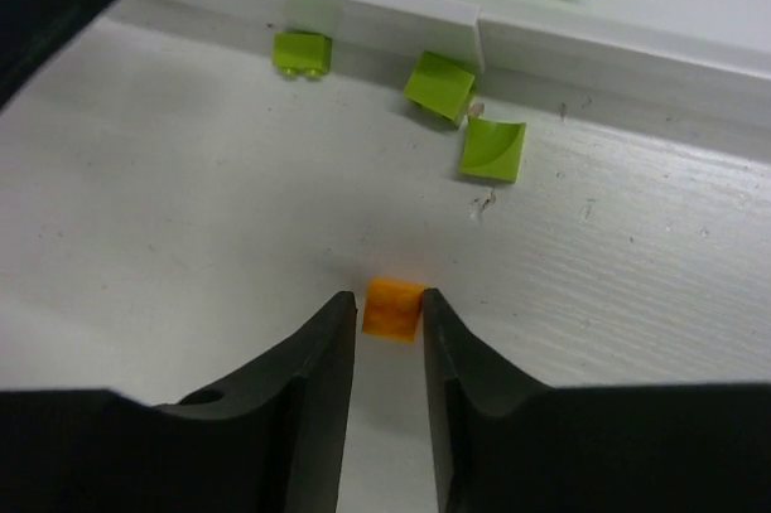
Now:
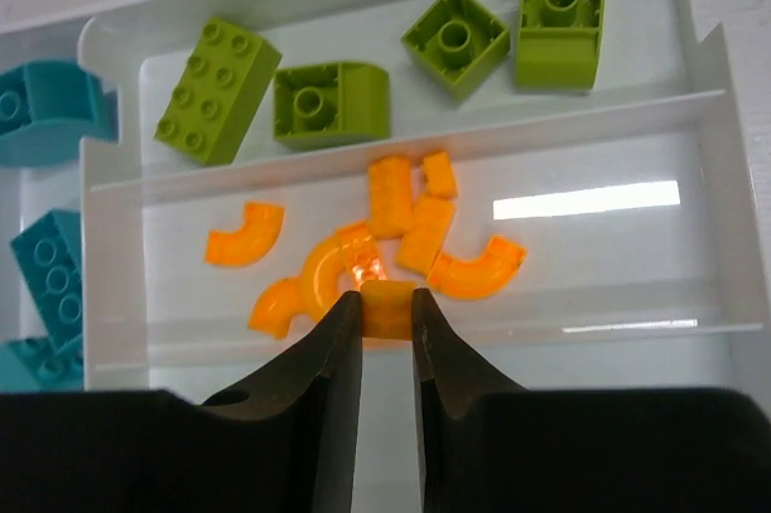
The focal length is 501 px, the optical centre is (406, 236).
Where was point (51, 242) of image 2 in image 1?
out of view
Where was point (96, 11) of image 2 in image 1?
out of view
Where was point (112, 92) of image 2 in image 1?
out of view
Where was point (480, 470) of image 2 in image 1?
on the gripper
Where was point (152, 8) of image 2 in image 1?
out of view
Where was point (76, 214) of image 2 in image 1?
out of view
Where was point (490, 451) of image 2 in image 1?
on the gripper
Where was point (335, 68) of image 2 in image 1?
out of view
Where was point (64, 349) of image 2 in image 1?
out of view
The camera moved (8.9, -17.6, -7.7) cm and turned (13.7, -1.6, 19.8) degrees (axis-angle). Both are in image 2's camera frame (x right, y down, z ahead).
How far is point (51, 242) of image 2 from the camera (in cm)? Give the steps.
In image 1: out of view, so can't triangulate
Estimated depth ~ 24.0 cm
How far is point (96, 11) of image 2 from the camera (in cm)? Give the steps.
In image 1: out of view, so can't triangulate
Estimated depth ~ 22.0 cm
